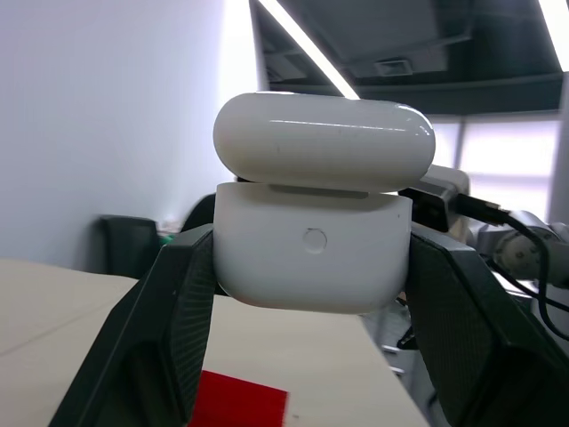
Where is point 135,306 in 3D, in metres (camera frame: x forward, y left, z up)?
(0.063, 0.027, -0.016)

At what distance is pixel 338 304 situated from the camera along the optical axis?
0.086m

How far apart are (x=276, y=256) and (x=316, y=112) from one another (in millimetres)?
34

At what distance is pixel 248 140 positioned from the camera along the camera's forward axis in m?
0.074

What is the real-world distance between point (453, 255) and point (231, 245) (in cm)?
5.0

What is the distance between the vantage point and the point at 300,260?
3.28 inches

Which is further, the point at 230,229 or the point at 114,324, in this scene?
the point at 230,229

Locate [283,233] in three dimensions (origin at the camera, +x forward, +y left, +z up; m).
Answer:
(0.083, 0.000, -0.004)

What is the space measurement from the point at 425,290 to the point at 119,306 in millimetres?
66

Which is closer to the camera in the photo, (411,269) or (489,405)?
(489,405)

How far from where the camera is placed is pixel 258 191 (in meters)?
0.086

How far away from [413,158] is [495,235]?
0.336 m

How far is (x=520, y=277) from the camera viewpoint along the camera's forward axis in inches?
13.38

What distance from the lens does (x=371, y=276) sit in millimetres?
84

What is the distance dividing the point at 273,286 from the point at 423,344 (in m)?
0.037

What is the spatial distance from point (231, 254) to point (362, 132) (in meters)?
0.042

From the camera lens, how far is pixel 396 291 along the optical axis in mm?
86

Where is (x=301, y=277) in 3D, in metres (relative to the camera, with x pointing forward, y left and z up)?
(0.084, -0.004, -0.015)

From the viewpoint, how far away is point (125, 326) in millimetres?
60

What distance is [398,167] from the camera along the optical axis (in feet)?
0.249
